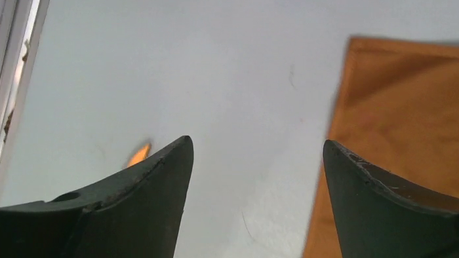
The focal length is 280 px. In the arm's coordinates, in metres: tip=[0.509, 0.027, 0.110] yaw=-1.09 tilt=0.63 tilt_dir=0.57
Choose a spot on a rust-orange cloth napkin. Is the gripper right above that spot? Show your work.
Rust-orange cloth napkin: at (435, 113)
Going straight down, the gripper lands at: (265, 106)
Error right in the image ≈ 0.140 m
Error up in the image ≈ -0.006 m
Image right, in the arm's axes = (cos(yaw), sin(yaw)) = (cos(-1.09), sin(-1.09)) = (0.462, -0.887)
Image up, in the arm's axes = (-sin(yaw), cos(yaw)) = (0.887, 0.462)
Move = error right × image right + error up × image up = 0.140 × (0.462, -0.887) + (-0.006) × (0.887, 0.462) = (0.059, -0.127) m
Goal = tip + move = (0.509, 0.027) + (0.059, -0.127) = (0.568, -0.100) m
Distance to move = √(0.059² + (-0.127)²) = 0.140 m
Lined up (within 0.02 m)? 0.140 ≥ 0.02, so no
